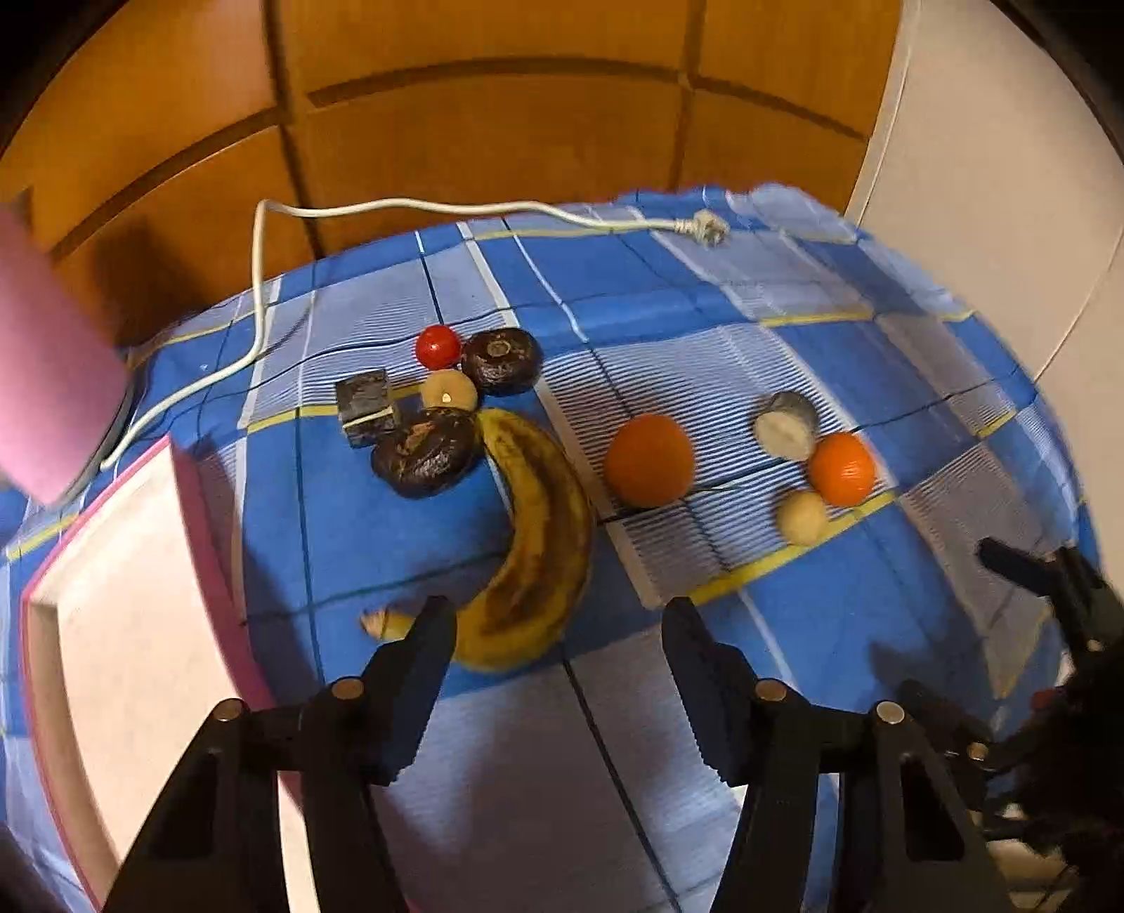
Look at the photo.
### For the banana to reach the dark brown round fruit at <501, 362>, which depth direction relative to the camera is needed: farther or closer?
farther

### in the picture, is the banana down or up relative to the dark brown round fruit at <501, 362>?
down

### Does the dark brown round fruit at <501, 362> span more than 0.08 m in width?
no

